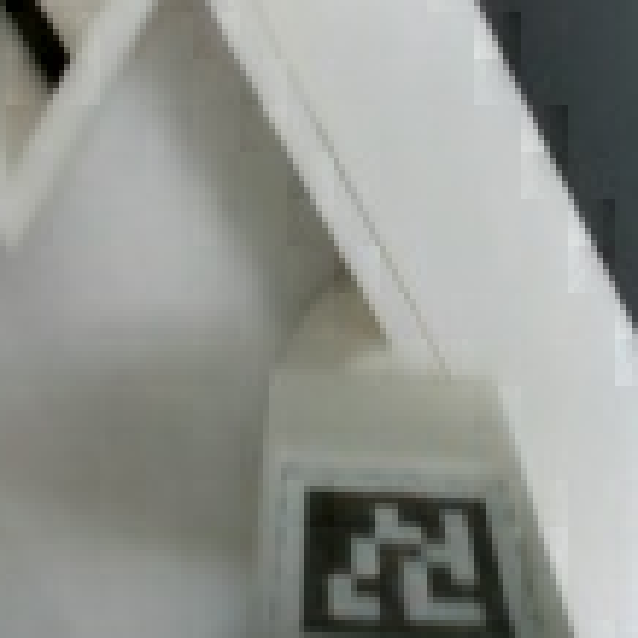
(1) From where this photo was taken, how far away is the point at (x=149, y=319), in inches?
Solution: About 6.0 inches
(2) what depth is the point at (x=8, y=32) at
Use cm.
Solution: About 14.3 centimeters
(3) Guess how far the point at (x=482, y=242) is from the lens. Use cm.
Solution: About 12.2 centimeters
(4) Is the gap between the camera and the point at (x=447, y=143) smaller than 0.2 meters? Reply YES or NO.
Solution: YES
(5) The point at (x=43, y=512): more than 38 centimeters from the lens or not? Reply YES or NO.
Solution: NO
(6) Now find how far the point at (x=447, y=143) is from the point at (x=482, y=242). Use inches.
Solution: About 0.4 inches
